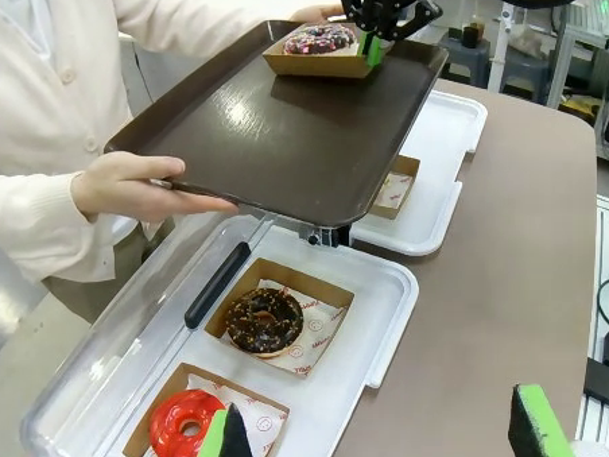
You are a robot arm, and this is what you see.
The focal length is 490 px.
The chocolate donut at pixel (x=264, y=320) sits 577 mm from the camera.
Between the red donut at pixel (x=185, y=426) and the spot at (x=484, y=128), the one more in the foreground is the red donut at pixel (x=185, y=426).
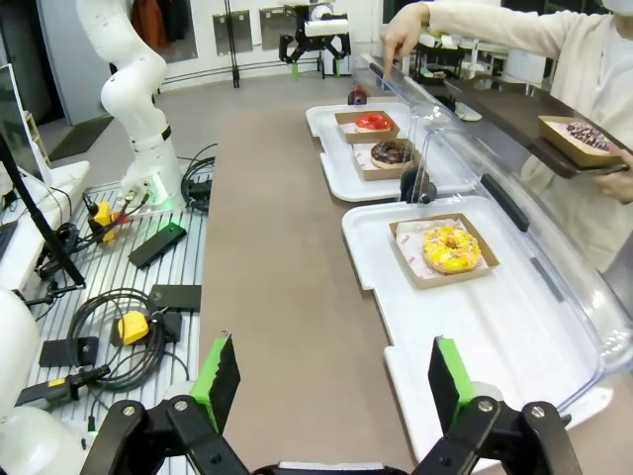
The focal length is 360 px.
The yellow donut at pixel (x=450, y=248) sits 535 mm from the camera.
Between the spot at (x=68, y=112) and the spot at (x=138, y=398), the one more in the foreground is the spot at (x=138, y=398).
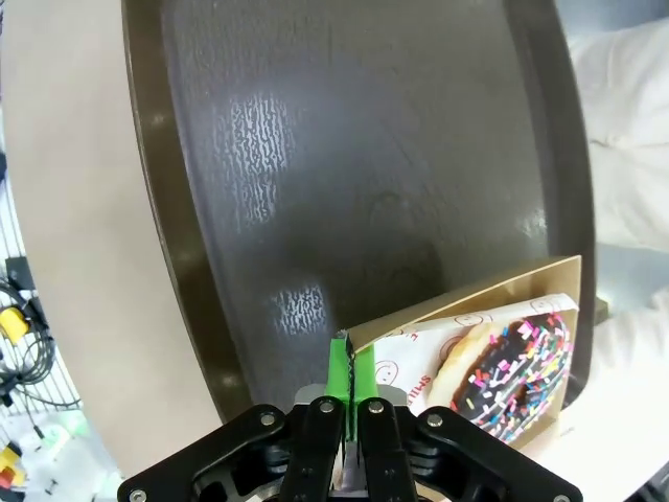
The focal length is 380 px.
The spot at (x=514, y=477) sits 71 mm from the camera.
Between the serving tray at pixel (x=366, y=157) and the sprinkle donut at pixel (x=511, y=366), the one more in the foreground is the sprinkle donut.
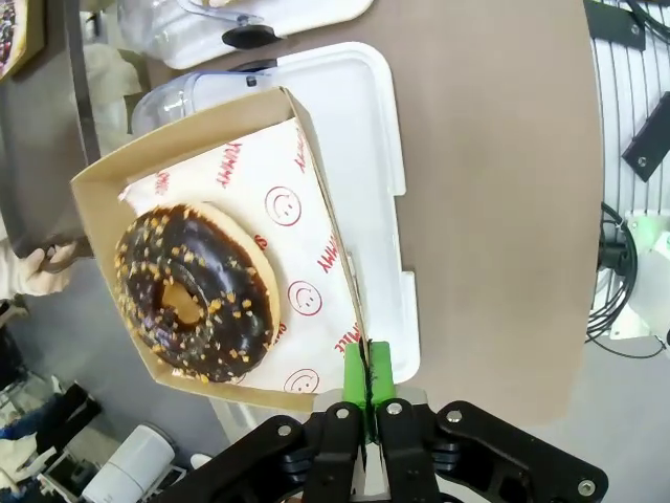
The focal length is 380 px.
The spot at (x=328, y=115) sits 429 mm from the camera.
Between the spot at (x=300, y=433) and the spot at (x=533, y=379), the one more in the foreground is the spot at (x=300, y=433).
